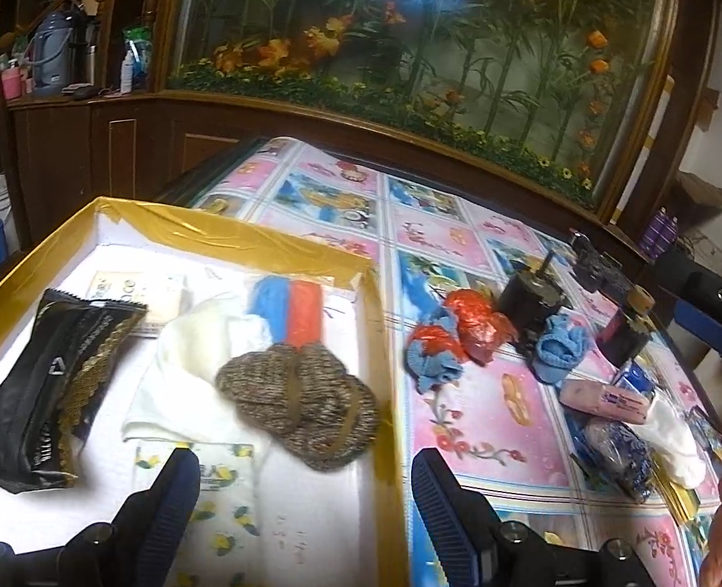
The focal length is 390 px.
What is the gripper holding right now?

Nothing

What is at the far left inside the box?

It is a shiny black packet with gold decoration.

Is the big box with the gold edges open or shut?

Open

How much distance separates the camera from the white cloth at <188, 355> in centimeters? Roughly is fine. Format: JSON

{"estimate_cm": 19}

